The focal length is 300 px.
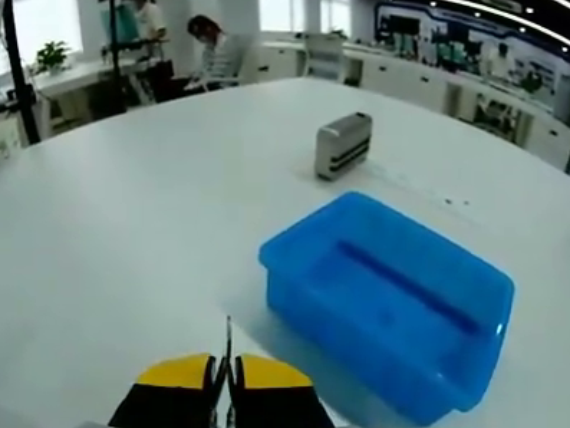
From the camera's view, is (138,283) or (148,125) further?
(148,125)

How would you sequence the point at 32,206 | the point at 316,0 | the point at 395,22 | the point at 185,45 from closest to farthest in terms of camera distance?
the point at 32,206
the point at 185,45
the point at 395,22
the point at 316,0

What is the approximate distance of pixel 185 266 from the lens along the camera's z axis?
0.244m

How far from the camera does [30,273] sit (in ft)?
0.673

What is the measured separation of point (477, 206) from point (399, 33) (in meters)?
5.595

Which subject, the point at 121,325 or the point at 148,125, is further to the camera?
the point at 148,125

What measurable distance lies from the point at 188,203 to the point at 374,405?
0.882ft

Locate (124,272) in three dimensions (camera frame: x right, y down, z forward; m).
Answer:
(-0.135, 0.051, 0.229)

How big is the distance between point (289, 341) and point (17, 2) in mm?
4725

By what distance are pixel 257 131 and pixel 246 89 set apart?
0.370m

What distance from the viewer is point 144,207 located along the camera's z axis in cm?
31.0

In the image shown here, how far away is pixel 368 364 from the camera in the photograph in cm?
16.2

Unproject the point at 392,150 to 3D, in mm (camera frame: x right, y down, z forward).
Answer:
(192, -108, 501)

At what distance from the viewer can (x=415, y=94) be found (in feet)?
7.369

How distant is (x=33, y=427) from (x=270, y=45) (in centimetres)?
362.9

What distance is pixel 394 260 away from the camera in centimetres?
25.0

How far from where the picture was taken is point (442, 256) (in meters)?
0.219

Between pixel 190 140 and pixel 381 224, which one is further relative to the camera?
pixel 190 140

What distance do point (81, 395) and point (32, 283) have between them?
13.0 cm

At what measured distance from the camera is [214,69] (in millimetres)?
1979

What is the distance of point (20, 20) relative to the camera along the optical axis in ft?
7.147

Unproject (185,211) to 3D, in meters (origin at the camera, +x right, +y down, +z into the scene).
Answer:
(-0.104, -0.002, 0.309)

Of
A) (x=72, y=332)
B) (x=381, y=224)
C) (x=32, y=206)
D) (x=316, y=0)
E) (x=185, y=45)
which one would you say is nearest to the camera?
(x=72, y=332)
